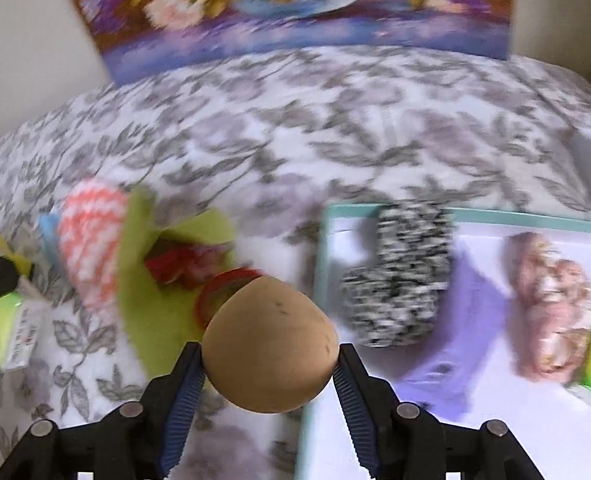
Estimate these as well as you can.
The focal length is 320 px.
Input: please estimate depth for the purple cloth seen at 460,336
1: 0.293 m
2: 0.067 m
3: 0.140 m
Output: 3
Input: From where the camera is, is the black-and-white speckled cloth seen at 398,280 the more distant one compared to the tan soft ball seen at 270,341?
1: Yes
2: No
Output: 1
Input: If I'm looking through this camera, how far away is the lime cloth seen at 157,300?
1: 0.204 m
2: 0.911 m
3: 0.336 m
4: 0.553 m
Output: 1
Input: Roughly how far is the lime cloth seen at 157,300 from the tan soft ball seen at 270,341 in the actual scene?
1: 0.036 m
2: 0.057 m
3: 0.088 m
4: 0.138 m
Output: 4
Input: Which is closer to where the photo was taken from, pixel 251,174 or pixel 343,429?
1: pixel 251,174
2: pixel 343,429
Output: 2
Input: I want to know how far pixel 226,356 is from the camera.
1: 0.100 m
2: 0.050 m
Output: 1
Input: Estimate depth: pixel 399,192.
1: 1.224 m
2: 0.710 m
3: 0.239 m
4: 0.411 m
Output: 3
